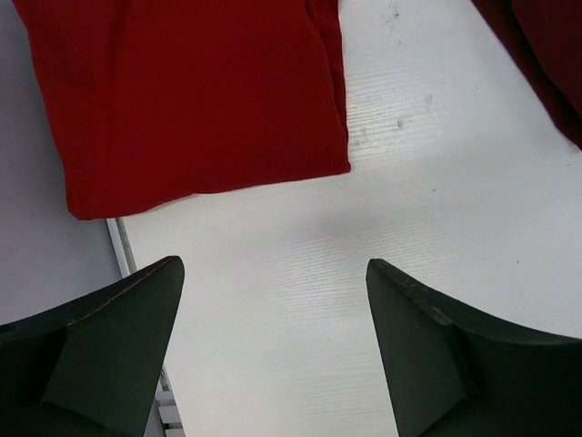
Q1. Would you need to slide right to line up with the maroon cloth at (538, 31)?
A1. yes

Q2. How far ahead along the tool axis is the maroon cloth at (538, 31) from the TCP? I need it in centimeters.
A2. I'd say 19.2 centimeters.

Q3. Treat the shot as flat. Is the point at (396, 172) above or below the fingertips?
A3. In the shot, the point at (396, 172) is above the fingertips.

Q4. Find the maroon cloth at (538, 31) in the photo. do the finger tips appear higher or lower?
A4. The finger tips are lower in the photo.

